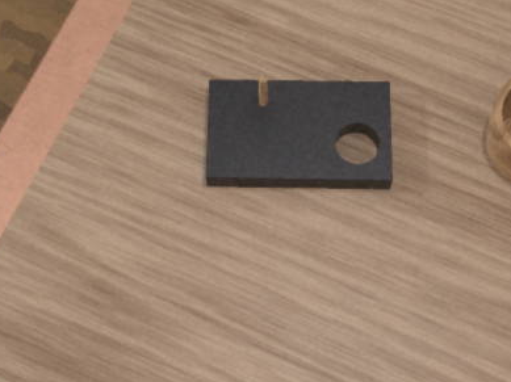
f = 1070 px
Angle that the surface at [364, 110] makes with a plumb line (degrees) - 90°
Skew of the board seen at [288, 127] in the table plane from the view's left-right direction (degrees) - 1°
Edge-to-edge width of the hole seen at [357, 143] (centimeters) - 2.9 centimetres
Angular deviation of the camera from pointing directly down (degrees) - 20°
